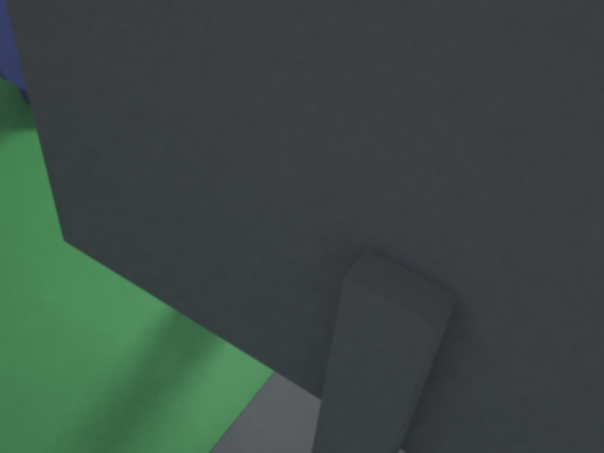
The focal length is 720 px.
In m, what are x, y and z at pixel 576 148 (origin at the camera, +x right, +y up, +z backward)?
(0.111, 0.031, -0.296)

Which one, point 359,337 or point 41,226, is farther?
point 41,226

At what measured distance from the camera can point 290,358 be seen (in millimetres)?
525

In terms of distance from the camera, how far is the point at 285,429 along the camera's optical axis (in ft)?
2.026

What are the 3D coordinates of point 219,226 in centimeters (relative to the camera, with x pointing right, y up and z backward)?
(-5.4, 0.0, -47.4)

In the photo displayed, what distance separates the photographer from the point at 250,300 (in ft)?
1.666

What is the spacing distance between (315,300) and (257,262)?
0.152 ft

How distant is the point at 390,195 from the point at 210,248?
168 millimetres

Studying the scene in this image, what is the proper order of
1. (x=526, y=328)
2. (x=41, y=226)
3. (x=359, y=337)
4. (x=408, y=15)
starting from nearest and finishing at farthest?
(x=408, y=15) < (x=526, y=328) < (x=359, y=337) < (x=41, y=226)

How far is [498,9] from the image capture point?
0.914 ft

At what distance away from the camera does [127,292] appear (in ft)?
2.351

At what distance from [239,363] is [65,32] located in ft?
1.141

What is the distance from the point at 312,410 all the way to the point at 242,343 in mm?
121

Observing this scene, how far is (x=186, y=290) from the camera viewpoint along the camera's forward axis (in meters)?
0.551

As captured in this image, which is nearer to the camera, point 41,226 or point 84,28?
point 84,28

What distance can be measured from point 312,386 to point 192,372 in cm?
16.9

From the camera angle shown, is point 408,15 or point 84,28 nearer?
point 408,15

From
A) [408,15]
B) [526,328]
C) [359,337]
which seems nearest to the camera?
[408,15]

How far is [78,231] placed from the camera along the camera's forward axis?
595 mm

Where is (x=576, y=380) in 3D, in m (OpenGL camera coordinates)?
(0.141, -0.079, -0.376)

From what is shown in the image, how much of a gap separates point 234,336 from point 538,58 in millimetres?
340

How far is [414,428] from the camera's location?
0.488m

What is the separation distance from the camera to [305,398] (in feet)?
2.098
